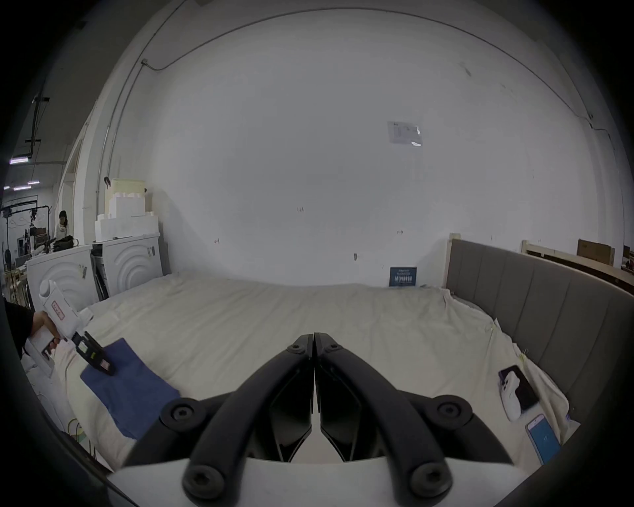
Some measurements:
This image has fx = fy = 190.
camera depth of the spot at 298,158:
106.7 cm.
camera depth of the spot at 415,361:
42.9 cm.
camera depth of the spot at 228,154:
112.9 cm.
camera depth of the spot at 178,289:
91.0 cm.
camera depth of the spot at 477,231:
95.3 cm.
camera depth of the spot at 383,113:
92.7 cm.
